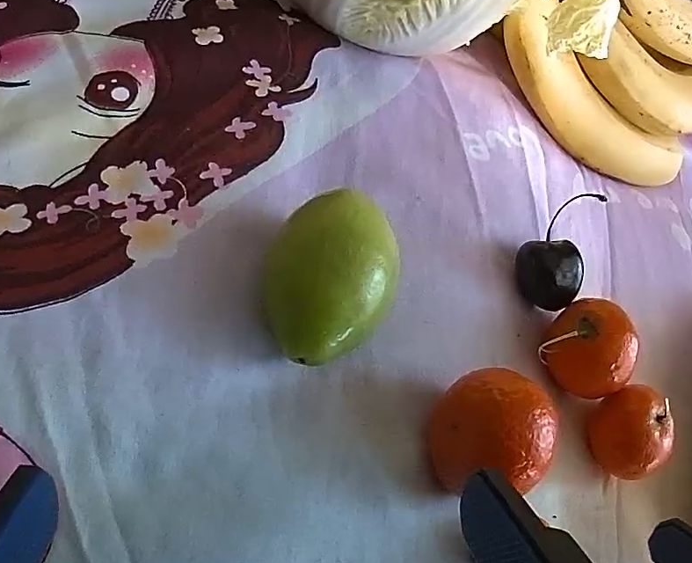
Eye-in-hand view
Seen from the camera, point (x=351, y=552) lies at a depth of 138 millimeters.
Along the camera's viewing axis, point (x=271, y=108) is 196 millimeters out.
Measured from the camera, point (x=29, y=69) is 165 millimeters away.
